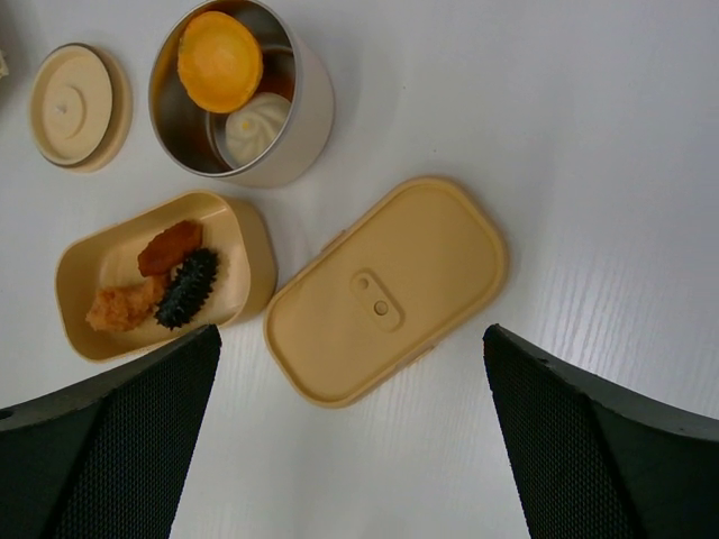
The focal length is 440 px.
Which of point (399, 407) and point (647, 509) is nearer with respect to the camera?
point (647, 509)

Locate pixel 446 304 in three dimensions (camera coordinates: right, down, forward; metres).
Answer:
(0.057, 0.021, 0.290)

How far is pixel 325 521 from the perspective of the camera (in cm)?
33.3

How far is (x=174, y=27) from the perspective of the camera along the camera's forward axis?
288 millimetres

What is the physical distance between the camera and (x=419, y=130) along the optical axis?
0.30 metres

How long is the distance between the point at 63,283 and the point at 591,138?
0.41m

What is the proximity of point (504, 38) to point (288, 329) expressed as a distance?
0.25m

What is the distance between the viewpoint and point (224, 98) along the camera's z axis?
296mm

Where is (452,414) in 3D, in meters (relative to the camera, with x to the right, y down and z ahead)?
(0.063, 0.096, 0.299)

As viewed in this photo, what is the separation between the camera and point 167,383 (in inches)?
4.28

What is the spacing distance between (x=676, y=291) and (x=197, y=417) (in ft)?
0.87

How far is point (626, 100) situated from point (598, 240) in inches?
3.32

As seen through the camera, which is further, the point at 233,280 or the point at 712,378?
the point at 233,280

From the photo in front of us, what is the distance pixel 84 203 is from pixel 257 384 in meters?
0.24

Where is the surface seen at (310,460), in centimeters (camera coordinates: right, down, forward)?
(-3.7, 14.4, 33.5)

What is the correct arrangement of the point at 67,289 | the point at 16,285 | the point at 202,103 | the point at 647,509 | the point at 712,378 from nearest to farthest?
the point at 647,509, the point at 712,378, the point at 202,103, the point at 67,289, the point at 16,285

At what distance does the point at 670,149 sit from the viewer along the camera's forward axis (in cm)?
25.2

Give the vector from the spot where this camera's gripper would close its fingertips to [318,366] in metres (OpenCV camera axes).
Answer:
(-0.026, 0.049, 0.176)

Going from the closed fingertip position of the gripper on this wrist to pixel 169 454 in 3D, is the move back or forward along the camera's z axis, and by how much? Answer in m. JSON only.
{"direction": "back", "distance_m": 0.039}

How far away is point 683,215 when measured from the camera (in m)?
0.25

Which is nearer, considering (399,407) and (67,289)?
(399,407)

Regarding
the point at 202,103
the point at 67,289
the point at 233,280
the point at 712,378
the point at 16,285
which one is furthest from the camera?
the point at 16,285

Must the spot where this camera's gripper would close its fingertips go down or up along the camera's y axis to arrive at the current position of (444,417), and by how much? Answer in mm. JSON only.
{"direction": "down", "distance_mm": 78}

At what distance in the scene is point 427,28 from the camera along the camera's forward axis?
11.68 inches

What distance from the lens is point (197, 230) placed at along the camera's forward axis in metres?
0.35

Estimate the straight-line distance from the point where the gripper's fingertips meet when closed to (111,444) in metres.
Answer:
0.08

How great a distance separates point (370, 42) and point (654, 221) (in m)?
0.22
